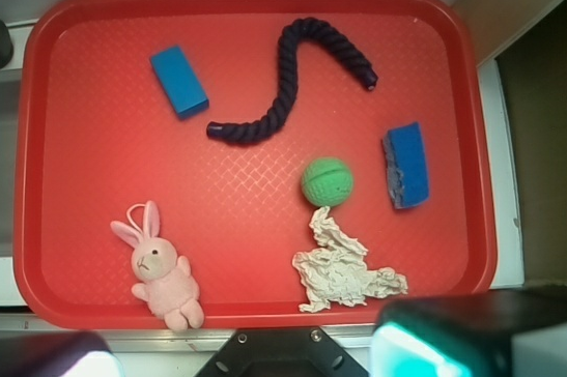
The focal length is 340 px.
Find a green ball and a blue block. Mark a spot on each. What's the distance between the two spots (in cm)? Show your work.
Green ball: pixel (328, 181), depth ≈ 26.0 cm
Blue block: pixel (179, 81), depth ≈ 28.5 cm
Difference across the image ≈ 14.8 cm
Depth difference = 28.5 − 26.0 = 2.5 cm
Total distance = √(difference across the image² + depth difference²) = √(14.8² + 2.5²) = 15.0 cm
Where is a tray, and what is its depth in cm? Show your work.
Pixel: (91, 184)
Edge pixels: (16, 159), (486, 154)
Size in pixels = √((486 − 16)² + (159 − 154)²) = 470 px
True size ≈ 39.7 cm
Depth = focal length × true size / size in pixels = 340 × 39.7 / 470 = 28.7 cm
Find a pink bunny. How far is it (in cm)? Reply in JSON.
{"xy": [159, 267], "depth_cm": 25.0}
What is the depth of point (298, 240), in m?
0.284
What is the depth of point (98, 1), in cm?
28.7
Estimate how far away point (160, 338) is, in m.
0.280
